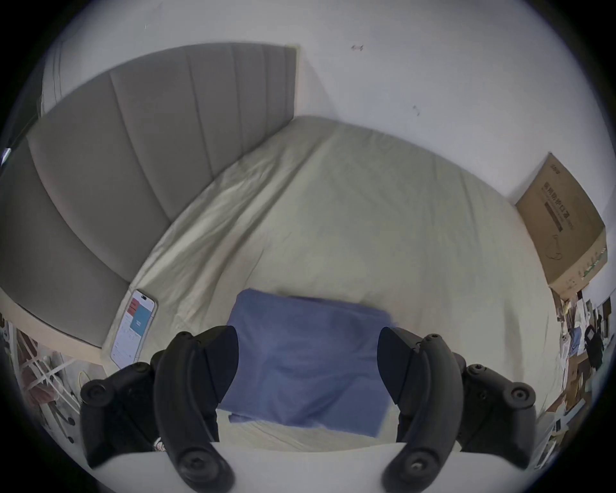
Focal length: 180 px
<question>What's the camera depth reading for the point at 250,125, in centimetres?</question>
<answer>47.9</answer>
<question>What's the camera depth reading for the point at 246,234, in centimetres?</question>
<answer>33.1</answer>
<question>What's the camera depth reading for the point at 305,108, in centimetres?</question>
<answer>76.8</answer>
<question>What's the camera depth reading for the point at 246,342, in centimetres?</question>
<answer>20.6</answer>
